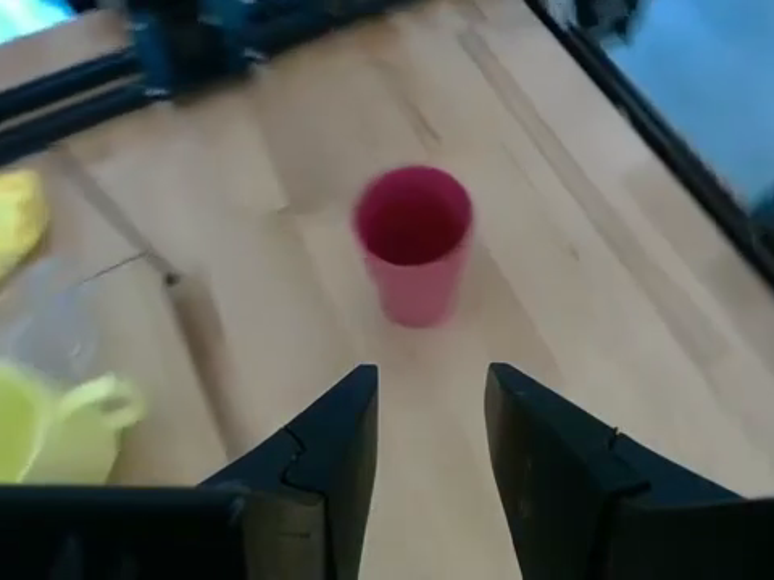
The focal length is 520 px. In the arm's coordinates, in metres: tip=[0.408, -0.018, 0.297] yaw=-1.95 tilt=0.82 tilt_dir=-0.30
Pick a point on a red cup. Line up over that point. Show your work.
Red cup: at (415, 210)
Going straight down, the gripper lands at: (437, 507)
Offset right in the image ~ -0.007 m
Offset up in the image ~ 0.185 m
Image right, in the arm's axes = (cos(yaw), sin(yaw)) = (cos(-1.95), sin(-1.95)) = (-0.370, -0.929)
Image up, in the arm's axes = (-sin(yaw), cos(yaw)) = (0.929, -0.370)
Move = offset right * image right + offset up * image up = -0.007 * (-0.370, -0.929) + 0.185 * (0.929, -0.370) = (0.174, -0.062) m
New position = tip + move = (0.408, -0.018) + (0.174, -0.062) = (0.582, -0.080) m
Length of the move = sqrt(0.174**2 + (-0.062)**2) = 0.185 m
Already lined up (within 0.02 m)? 0.185 >= 0.02, so no
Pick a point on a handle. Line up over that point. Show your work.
Handle: at (107, 393)
Going straight down, the gripper lands at: (437, 507)
Offset right in the image ~ -0.195 m
Offset up in the image ~ 0.056 m
Image right, in the arm's axes = (cos(yaw), sin(yaw)) = (cos(-1.95), sin(-1.95)) = (-0.370, -0.929)
Image up, in the arm's axes = (-sin(yaw), cos(yaw)) = (0.929, -0.370)
Move = offset right * image right + offset up * image up = -0.195 * (-0.370, -0.929) + 0.056 * (0.929, -0.370) = (0.124, 0.160) m
New position = tip + move = (0.408, -0.018) + (0.124, 0.160) = (0.532, 0.142) m
Length of the move = sqrt(0.124**2 + 0.160**2) = 0.202 m
Already lined up (within 0.02 m)? 0.202 >= 0.02, so no
